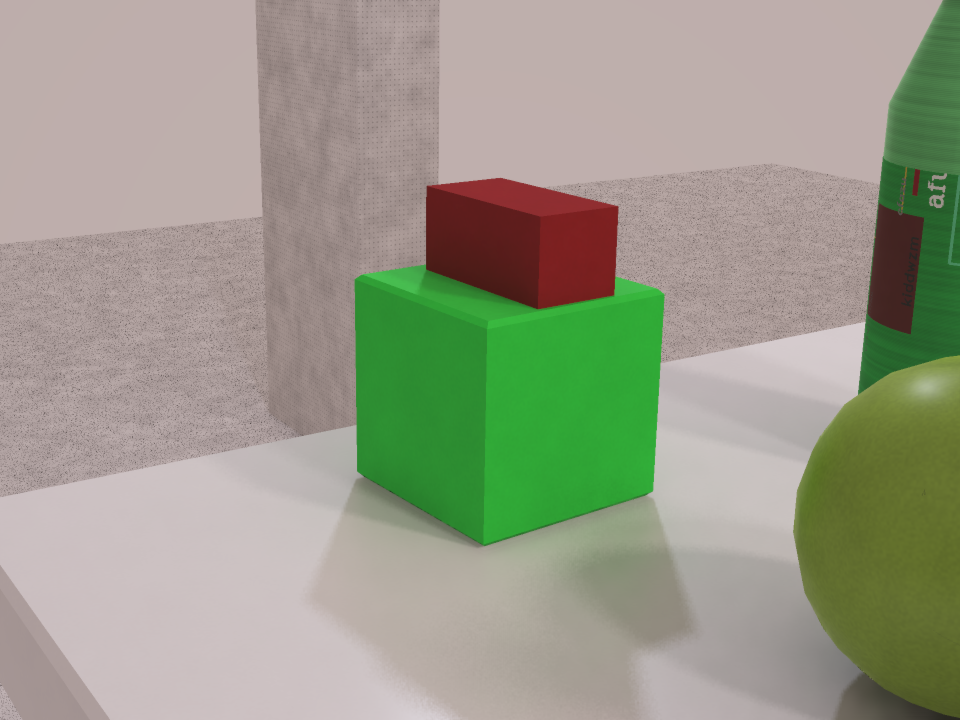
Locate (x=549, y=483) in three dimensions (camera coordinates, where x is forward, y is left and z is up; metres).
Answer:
(0.295, -0.015, -0.027)

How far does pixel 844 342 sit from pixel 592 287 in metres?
0.18

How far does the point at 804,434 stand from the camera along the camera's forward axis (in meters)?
0.36

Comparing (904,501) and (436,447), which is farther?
(436,447)

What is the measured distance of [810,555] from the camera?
223 millimetres

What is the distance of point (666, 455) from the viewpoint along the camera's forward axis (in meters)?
0.34

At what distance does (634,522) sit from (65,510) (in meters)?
0.13

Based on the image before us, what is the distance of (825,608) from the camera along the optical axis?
0.728 ft

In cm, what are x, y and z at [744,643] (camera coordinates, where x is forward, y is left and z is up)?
(25.1, -4.9, -5.3)

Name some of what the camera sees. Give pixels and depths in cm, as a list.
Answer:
- block (522, 241): 28.3 cm

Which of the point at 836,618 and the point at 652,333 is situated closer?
the point at 836,618

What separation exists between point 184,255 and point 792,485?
4.29m

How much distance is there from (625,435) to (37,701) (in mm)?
137

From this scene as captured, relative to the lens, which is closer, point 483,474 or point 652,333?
point 483,474

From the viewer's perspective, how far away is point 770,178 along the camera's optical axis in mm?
6106

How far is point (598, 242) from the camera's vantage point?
28.8 cm

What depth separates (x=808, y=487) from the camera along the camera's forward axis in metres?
0.23

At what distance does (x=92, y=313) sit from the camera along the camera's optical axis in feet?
12.34
